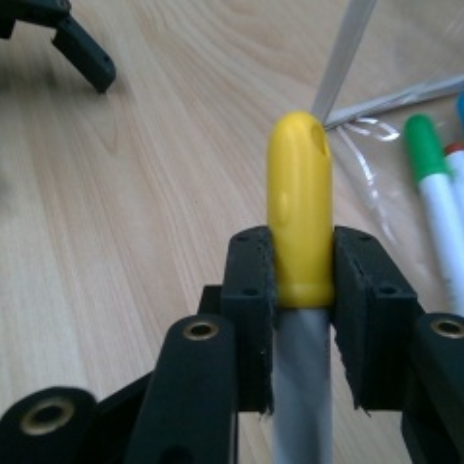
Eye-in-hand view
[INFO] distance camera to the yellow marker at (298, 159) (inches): 4.1
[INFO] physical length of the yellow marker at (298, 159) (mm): 51
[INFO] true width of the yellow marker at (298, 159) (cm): 1.6
